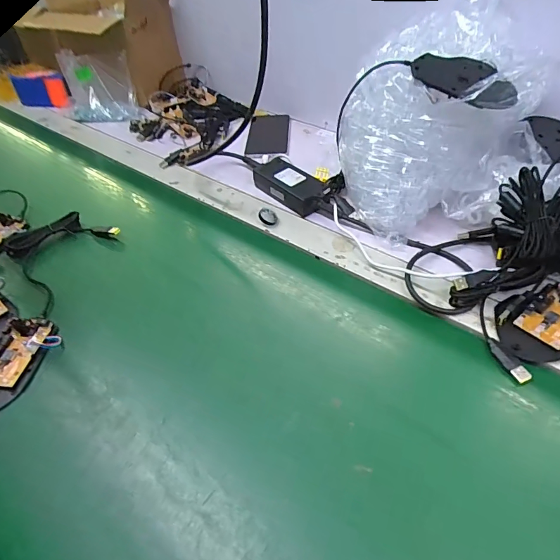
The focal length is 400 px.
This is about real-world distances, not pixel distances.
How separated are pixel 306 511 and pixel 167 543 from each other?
0.103 metres

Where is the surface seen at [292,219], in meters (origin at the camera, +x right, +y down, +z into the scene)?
(0.017, -0.081, 0.536)

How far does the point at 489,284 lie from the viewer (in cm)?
41.3

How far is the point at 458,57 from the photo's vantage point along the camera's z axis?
44.2 centimetres

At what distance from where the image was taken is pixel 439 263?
1.525ft

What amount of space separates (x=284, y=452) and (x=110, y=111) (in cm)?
72.3

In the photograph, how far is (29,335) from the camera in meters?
0.414

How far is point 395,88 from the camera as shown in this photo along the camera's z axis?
0.421m

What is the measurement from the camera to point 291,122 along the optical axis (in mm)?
746

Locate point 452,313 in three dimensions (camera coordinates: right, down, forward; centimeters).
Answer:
(18.0, 3.5, 41.7)

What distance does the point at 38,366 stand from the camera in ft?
1.312

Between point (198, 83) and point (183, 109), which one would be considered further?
point (198, 83)

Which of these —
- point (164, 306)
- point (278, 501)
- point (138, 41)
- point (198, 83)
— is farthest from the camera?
point (198, 83)

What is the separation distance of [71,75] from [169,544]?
0.796m

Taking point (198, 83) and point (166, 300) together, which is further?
point (198, 83)

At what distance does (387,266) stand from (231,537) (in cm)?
31.6

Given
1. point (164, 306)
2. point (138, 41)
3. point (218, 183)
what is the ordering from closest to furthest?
point (164, 306)
point (218, 183)
point (138, 41)

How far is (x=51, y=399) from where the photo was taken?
374 mm

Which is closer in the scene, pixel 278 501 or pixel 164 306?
pixel 278 501

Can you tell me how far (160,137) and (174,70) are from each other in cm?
20.4

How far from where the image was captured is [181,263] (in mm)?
491

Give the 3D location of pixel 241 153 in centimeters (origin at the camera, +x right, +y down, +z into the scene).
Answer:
(-6.4, -21.2, 66.7)

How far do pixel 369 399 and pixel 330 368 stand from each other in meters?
0.046
